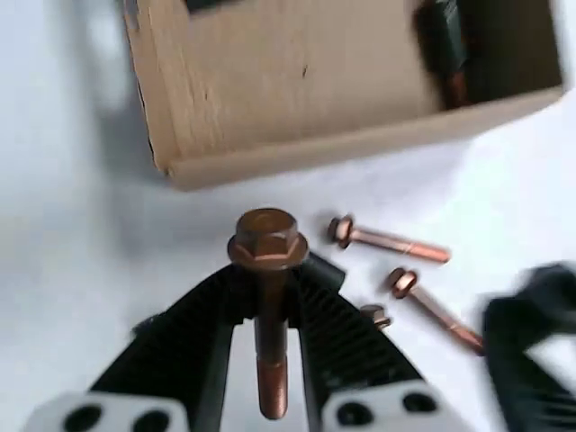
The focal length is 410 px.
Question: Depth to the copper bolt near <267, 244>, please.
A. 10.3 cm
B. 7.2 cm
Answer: A

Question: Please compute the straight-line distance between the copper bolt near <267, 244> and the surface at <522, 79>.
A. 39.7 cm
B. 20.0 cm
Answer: B

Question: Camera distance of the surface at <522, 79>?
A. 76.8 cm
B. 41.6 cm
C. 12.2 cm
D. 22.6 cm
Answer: D

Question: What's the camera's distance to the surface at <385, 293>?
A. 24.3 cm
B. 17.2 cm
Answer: A

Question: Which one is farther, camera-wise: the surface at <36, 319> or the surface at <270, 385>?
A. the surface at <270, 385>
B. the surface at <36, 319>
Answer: B

